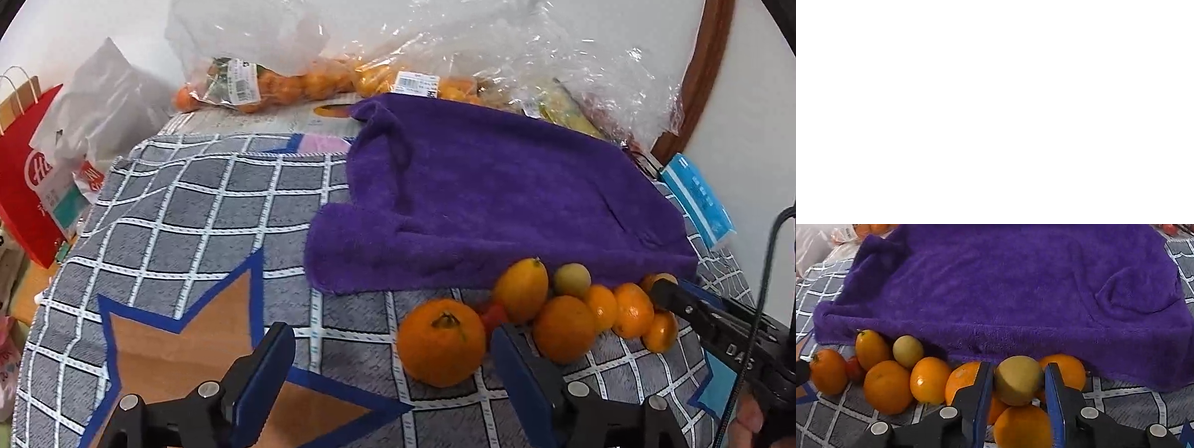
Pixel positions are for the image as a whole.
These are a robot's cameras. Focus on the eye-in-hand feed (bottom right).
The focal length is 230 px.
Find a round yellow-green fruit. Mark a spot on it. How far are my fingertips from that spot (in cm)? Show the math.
Where the fingertips would meet: pixel (1020, 374), depth ≈ 12.9 cm
Round yellow-green fruit: pixel (1018, 380), depth ≈ 11.4 cm
Forward = object depth − fingertip depth = 11.4 − 12.9 = -1.5 cm
Right of the fingertips ≈ -0.1 cm
Down from the fingertips ≈ -0.1 cm
Total distance = √(forward² + right² + down²) = √((-1.5)² + (-0.1)² + (-0.1)²) = 1.5 cm
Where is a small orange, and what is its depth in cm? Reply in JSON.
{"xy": [1023, 430], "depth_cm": 11.0}
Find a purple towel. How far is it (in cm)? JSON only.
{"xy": [1015, 281], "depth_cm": 22.3}
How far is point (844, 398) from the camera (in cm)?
15.0
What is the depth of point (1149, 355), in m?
0.13
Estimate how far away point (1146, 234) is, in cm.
20.3
